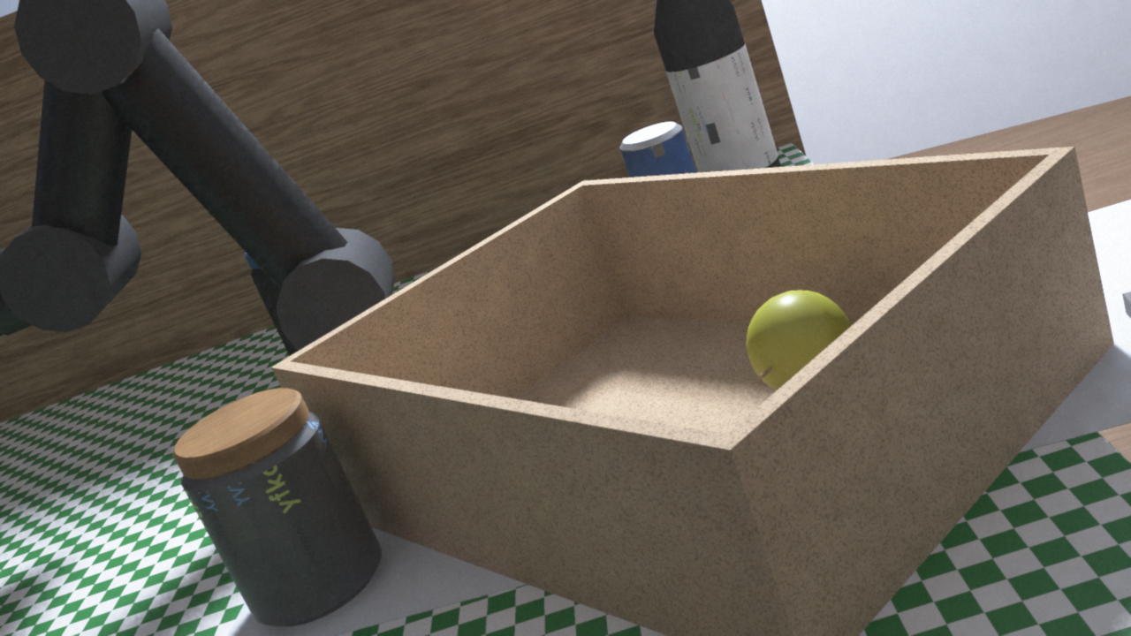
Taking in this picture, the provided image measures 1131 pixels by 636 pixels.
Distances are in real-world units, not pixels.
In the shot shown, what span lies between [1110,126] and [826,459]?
257.2cm

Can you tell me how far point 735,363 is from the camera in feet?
2.576

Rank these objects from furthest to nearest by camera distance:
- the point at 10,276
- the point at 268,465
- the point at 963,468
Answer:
the point at 10,276 > the point at 268,465 > the point at 963,468

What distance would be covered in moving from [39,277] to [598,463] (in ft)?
1.846

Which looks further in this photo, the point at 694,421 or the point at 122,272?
the point at 122,272

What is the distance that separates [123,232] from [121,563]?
0.270 m

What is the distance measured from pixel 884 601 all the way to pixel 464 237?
2.748 feet

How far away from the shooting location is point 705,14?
1005 mm

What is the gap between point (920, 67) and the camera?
294.3 cm

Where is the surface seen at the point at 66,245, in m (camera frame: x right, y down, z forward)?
(-0.381, -0.056, 0.869)

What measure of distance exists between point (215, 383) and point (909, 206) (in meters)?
0.769

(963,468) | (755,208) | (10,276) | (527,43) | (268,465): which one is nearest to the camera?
(963,468)

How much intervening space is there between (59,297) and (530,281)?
36.6 cm

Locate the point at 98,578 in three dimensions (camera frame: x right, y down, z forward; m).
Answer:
(-0.344, 0.192, 0.839)

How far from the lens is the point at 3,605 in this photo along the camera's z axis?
2.802 ft

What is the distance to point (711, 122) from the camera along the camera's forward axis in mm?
1038

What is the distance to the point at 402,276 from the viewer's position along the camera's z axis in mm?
1291

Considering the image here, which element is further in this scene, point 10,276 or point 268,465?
point 10,276

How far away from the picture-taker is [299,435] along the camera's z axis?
2.155 ft

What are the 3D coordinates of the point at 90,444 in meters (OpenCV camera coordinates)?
(-0.476, 0.127, 1.141)

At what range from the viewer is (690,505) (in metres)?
0.478

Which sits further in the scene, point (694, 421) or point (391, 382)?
point (694, 421)

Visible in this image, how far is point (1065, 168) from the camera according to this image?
1.963 feet
